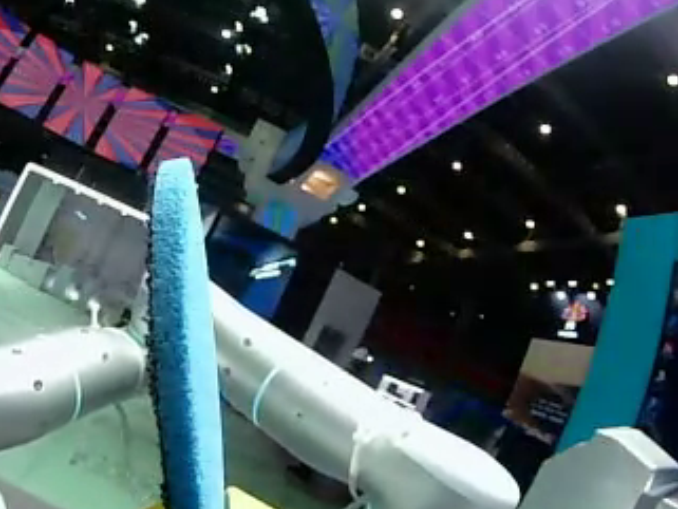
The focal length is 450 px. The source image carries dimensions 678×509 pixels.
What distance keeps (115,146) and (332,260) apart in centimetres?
412.2

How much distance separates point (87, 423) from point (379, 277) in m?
5.131

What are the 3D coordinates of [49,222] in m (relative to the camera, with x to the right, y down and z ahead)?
(-4.714, -0.691, 6.316)

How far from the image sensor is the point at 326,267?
7.157 m

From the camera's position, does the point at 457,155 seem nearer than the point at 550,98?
No

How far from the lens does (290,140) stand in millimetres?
6965

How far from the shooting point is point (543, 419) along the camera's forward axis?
570.4 centimetres

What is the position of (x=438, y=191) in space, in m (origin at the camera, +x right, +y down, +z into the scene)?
(1.670, -1.070, 7.299)

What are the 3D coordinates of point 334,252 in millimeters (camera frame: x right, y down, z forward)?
(-67, -36, 7256)

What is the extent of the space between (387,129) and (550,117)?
2.301 metres

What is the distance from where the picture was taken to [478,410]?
5641mm

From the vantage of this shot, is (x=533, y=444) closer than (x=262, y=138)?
Yes

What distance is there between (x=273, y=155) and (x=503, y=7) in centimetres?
464.4

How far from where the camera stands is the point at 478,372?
23.194 ft

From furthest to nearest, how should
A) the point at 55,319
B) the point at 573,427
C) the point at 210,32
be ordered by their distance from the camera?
the point at 210,32
the point at 55,319
the point at 573,427

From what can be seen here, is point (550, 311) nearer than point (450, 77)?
No

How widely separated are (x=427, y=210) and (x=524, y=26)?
4.299 m

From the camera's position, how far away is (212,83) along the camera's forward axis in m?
6.887

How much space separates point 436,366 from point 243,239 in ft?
12.218

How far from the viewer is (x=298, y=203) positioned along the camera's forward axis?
7.321m

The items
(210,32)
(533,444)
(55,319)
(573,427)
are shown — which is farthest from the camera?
(210,32)

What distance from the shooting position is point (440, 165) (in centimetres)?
674.9

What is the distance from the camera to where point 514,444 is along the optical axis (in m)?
4.776
